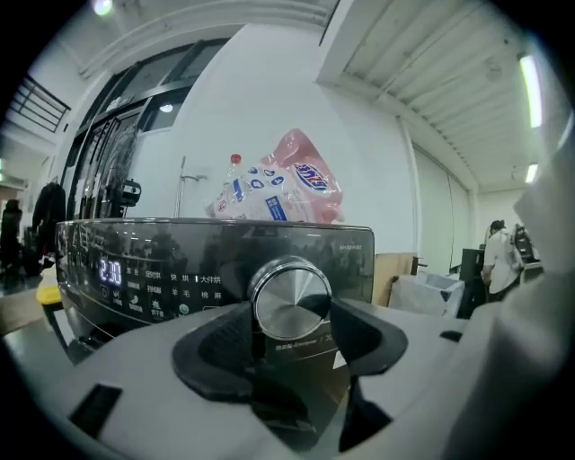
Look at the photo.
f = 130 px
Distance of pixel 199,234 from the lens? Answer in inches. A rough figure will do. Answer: Approximately 4 in
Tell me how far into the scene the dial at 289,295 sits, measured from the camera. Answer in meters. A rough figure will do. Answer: Approximately 0.10 m
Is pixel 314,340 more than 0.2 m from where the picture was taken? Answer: No
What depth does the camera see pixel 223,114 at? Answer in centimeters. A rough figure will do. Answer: Approximately 77 cm
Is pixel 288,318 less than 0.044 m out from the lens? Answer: No
